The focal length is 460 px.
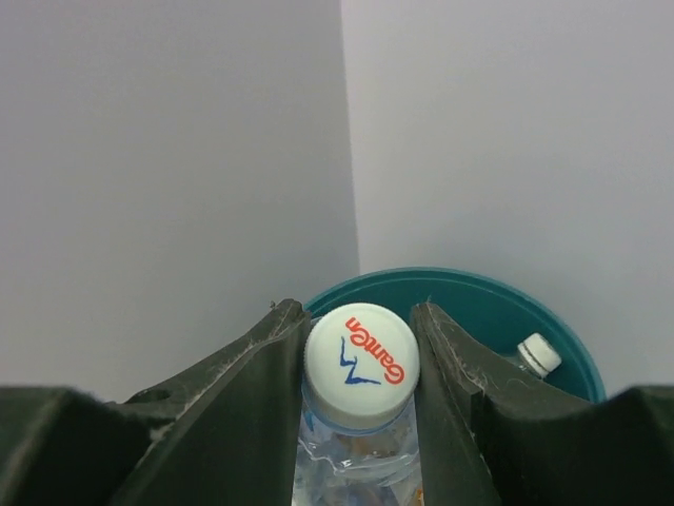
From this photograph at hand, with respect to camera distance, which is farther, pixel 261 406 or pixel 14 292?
pixel 14 292

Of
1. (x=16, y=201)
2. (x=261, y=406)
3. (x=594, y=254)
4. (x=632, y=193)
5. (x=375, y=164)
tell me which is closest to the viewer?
(x=261, y=406)

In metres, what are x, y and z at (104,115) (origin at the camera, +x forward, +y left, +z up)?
(0.282, 0.139, 0.082)

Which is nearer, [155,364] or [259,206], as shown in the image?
[155,364]

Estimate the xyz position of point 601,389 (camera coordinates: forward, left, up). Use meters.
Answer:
(0.303, -0.183, -0.094)

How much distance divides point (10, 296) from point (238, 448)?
26.8cm

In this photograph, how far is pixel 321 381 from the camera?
11.0 centimetres

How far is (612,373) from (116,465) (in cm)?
46.9

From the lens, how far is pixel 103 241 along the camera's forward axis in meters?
0.31

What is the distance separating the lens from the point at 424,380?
0.348 ft

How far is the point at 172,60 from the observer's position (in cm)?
30.4

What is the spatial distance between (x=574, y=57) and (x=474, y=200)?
0.14 meters

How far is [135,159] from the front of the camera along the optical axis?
1.000ft

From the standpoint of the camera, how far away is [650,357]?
0.38 m

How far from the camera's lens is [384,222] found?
498mm

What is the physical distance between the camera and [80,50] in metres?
0.26

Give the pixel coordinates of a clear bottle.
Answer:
(361, 353)

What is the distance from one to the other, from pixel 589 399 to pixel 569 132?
0.19 metres
